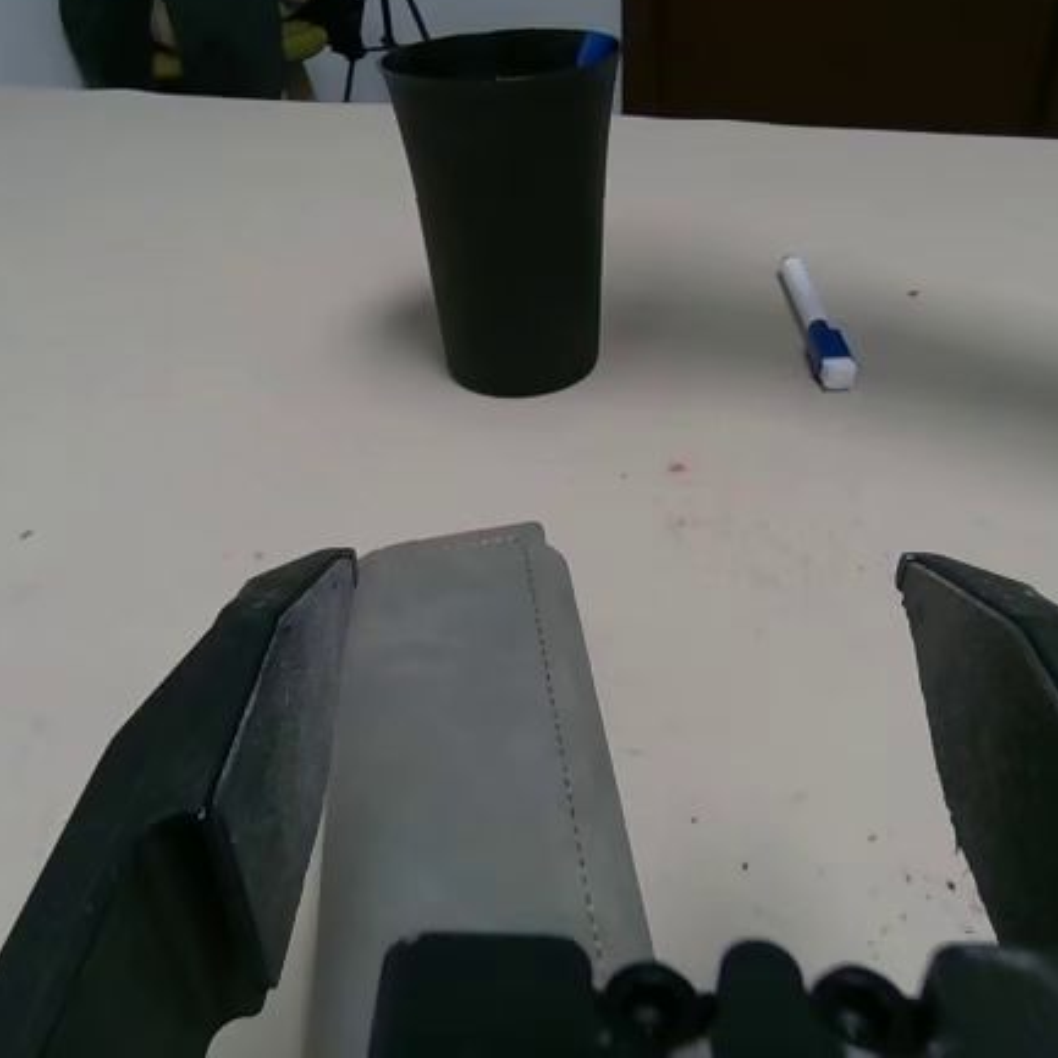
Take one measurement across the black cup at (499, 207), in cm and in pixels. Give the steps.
Real size ~ 13.1 cm
Endpoints: (499, 32), (499, 394)
Apparent size = 394 - 32 = 362 px
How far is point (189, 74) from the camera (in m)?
1.486
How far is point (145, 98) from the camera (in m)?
0.832
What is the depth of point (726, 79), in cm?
204.8
